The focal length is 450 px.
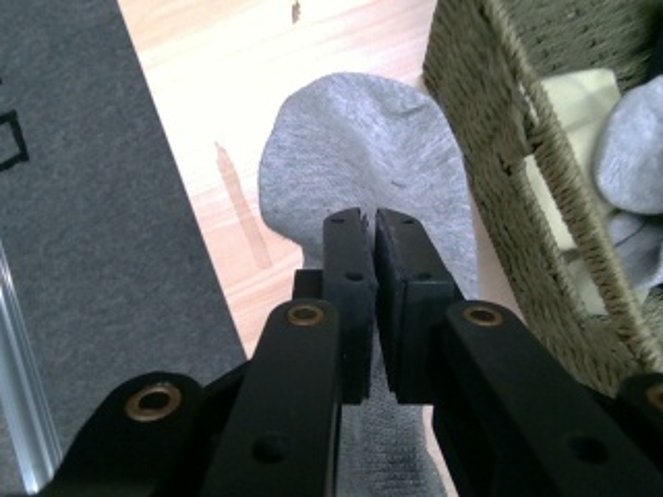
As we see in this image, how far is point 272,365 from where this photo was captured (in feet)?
0.210

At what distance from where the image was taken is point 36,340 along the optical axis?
3.167 feet

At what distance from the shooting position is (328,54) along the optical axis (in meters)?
0.295

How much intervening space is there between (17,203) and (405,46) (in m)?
1.015

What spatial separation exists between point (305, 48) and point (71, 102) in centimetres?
90.8

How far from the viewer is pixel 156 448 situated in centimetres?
5.3

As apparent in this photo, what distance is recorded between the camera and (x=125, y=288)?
956 mm

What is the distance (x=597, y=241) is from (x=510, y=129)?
2.39 inches

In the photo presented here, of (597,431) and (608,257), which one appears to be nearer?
(597,431)

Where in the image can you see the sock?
(365,156)

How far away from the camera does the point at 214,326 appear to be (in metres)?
0.939

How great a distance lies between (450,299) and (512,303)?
21.4 cm

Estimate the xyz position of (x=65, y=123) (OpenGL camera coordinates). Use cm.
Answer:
(-58.4, 27.5, -99.0)

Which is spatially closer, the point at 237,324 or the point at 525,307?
the point at 525,307

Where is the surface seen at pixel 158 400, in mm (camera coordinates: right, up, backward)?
(-24, -21, -63)

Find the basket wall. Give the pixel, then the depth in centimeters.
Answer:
[508,156], 20.7 centimeters

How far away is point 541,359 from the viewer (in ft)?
0.211

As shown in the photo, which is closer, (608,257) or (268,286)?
(608,257)

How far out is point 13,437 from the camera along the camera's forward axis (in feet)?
3.105
